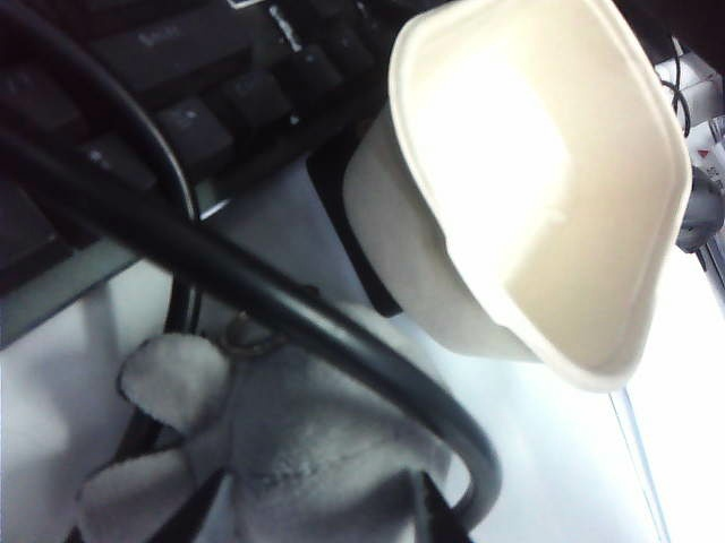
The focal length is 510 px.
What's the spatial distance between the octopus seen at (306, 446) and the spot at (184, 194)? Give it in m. Estimated: 0.064 m.
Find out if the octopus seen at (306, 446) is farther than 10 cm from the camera no
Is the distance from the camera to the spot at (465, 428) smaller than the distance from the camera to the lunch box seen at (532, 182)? yes
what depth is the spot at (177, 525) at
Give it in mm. Its depth is about 79 mm.
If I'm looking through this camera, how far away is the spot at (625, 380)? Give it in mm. It's 140 mm away.
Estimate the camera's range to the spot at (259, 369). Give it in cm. Its depth is about 9.7 cm.
